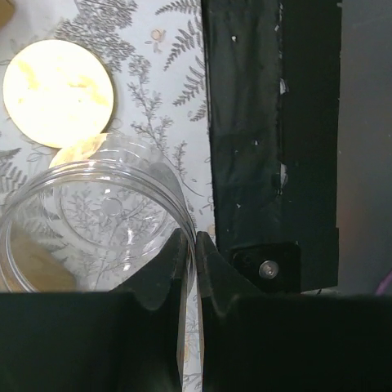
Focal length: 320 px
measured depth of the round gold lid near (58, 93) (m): 0.248
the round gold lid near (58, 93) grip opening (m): 0.084
